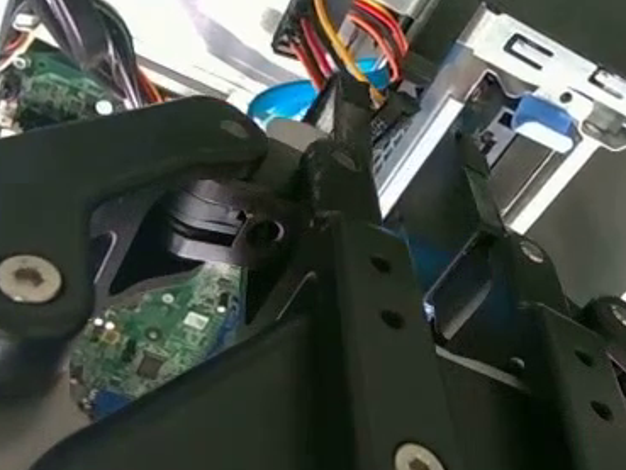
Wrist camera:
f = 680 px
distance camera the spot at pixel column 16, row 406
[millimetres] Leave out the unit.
69
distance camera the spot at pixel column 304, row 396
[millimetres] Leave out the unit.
76
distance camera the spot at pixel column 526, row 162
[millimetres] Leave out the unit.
194
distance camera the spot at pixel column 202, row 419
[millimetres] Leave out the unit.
68
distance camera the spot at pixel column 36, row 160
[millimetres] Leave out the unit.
84
